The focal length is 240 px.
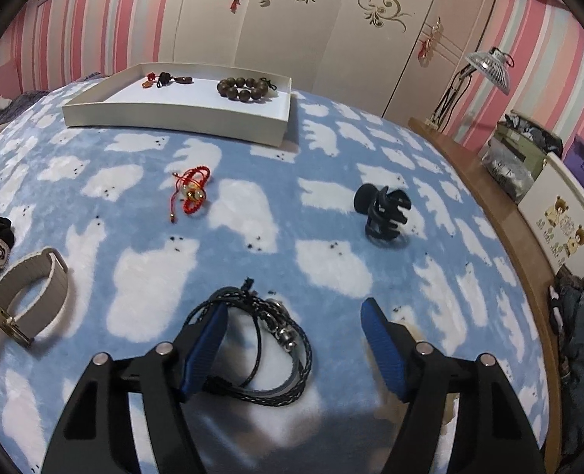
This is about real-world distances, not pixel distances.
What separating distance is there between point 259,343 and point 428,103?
1.429 m

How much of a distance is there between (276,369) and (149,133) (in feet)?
0.882

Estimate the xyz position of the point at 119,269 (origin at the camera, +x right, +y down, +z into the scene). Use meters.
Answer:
(-0.110, 0.021, 0.122)

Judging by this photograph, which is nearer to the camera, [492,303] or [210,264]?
[210,264]

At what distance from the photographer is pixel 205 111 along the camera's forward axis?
216 millimetres

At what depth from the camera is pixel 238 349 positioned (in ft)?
0.387

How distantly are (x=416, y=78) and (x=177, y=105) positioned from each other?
1250 millimetres

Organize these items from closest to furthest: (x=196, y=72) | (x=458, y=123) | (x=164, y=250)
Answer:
(x=164, y=250) < (x=196, y=72) < (x=458, y=123)

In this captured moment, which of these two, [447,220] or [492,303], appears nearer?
[492,303]

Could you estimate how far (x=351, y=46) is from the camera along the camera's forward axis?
2.693ft

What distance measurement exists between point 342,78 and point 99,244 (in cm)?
120.1

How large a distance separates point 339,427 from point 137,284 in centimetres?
14.6

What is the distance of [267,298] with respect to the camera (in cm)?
14.3

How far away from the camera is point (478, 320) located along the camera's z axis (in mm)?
174

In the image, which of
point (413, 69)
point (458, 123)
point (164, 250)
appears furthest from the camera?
point (458, 123)

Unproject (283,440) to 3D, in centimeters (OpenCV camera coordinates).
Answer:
(-0.5, 10.6, 9.0)

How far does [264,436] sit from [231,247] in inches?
4.76

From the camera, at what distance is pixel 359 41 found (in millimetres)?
798

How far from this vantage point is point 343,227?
202 mm

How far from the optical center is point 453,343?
15.2 centimetres

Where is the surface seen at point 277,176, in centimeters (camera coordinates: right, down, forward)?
(-1.4, -5.8, 22.3)

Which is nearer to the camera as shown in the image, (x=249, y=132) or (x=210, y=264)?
(x=210, y=264)

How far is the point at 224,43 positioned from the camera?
2.576ft
